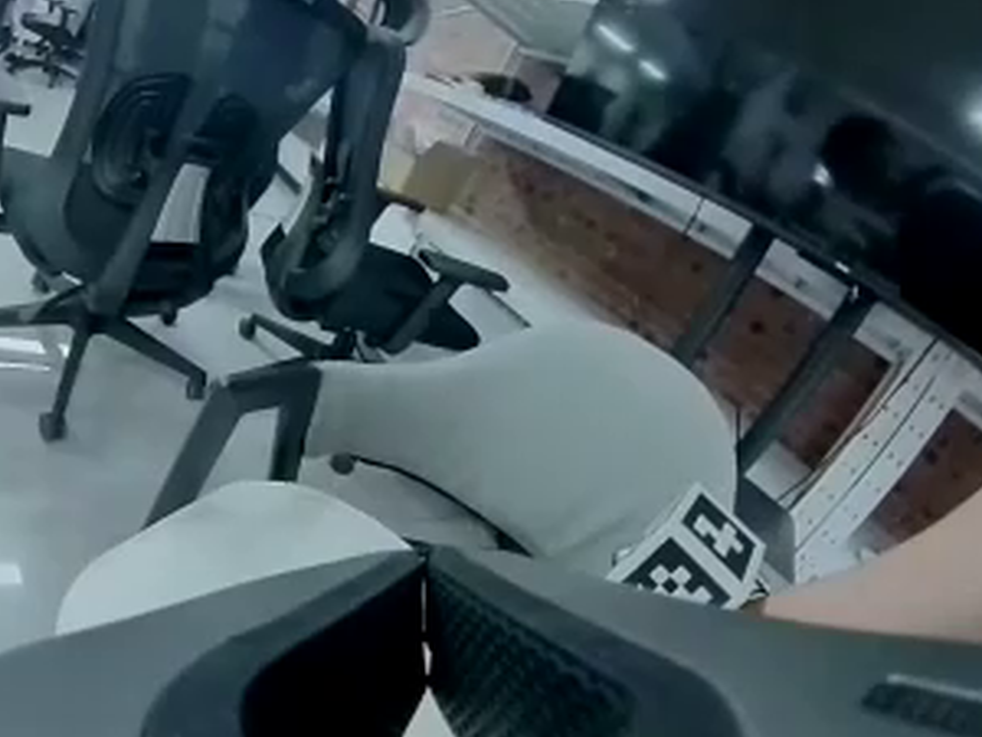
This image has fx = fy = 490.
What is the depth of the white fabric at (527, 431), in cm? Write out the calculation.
Physical span ≈ 25.3 cm
Edge pixels: (488, 520), (575, 325)
Span in the image = √((575 - 488)² + (520 - 325)²) = 214 px
Depth = focal length × physical span / span in the image = 490 × 25.3 / 214 = 57.9 cm
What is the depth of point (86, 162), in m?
0.745
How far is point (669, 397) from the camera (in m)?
0.508
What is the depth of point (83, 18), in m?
3.108
